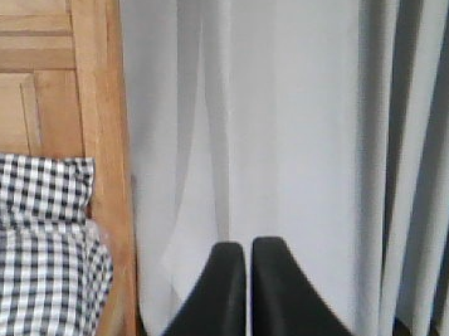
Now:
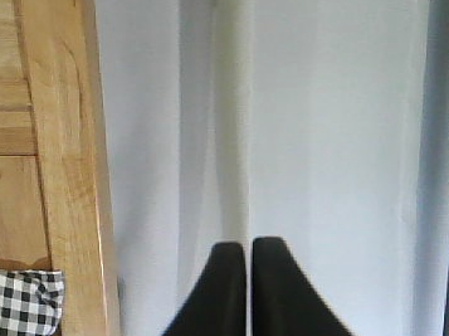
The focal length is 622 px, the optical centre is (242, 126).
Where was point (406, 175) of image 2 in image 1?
[347, 93]
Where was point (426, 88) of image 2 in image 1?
[365, 31]
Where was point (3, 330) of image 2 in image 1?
[50, 199]
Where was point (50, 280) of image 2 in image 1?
[84, 165]
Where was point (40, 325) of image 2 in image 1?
[77, 197]
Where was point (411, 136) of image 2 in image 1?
[350, 63]
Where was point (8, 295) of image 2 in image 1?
[53, 174]
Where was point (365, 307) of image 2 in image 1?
[317, 196]
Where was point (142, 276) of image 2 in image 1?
[149, 173]
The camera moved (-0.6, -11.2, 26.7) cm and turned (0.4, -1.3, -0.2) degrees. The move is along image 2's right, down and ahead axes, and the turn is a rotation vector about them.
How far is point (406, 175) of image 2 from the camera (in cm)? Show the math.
In image 1: (347, 93)
Lens distortion: small
Without the rotation = (347, 93) rotated by (-0.4, 1.3, 0.2) degrees = (362, 98)
Shift in y = 98 - 175 = -77 px
Pixels from centre = 98 - 126 = -28 px
Depth = (focal length * move down - pixels from centre * move ahead) / shift = (622 * (-11.2) - (-28) * 26.7) / (-77) = (-6966.4 - (-747.6)) / (-77) = -6218.8 / (-77) = 80.8 cm
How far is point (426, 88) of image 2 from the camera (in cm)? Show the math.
In image 1: (365, 31)
Lens distortion: small
Without the rotation = (365, 31) rotated by (-0.4, 1.3, 0.2) degrees = (380, 35)
Shift in y = 35 - 88 = -53 px
Pixels from centre = 35 - 126 = -91 px
Depth = (focal length * move down - pixels from centre * move ahead) / shift = (622 * (-11.2) - (-91) * 26.7) / (-53) = (-6966.4 - (-2429.7)) / (-53) = -4536.7 / (-53) = 85.6 cm
